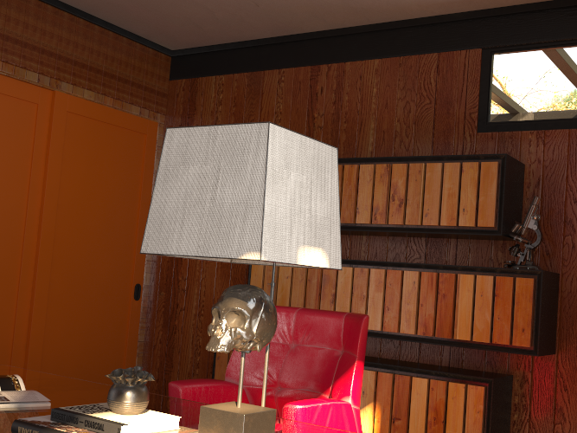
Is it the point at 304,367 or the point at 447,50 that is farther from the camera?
the point at 447,50

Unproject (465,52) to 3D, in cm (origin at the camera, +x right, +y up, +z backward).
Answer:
(95, 88, -411)

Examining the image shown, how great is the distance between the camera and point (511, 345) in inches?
138

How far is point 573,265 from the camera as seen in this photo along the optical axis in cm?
368

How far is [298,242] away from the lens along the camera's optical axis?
5.17 feet

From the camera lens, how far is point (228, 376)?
314 centimetres

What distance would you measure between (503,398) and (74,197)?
271 centimetres

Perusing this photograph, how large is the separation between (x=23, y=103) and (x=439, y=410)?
2.82 meters

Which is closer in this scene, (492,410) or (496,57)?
(492,410)

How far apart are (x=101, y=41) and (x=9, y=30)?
0.66m

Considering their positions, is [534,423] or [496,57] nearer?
[534,423]

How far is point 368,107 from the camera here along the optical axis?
4.41 metres

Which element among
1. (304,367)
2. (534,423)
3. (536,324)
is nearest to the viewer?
(304,367)

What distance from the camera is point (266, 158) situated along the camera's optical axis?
1.50 metres

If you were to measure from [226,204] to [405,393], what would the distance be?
2480 millimetres

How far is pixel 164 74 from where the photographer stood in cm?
526

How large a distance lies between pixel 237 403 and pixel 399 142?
9.25 ft

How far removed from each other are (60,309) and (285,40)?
2.12 m

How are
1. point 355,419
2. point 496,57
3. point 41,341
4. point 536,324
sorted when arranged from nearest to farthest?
point 355,419 → point 536,324 → point 496,57 → point 41,341

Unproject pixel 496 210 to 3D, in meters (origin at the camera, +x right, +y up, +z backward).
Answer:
(0.99, 0.03, -3.62)

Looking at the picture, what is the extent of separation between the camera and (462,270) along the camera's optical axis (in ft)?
12.1

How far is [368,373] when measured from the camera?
3.86 meters

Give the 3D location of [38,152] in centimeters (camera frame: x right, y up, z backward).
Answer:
(-144, 37, -445)
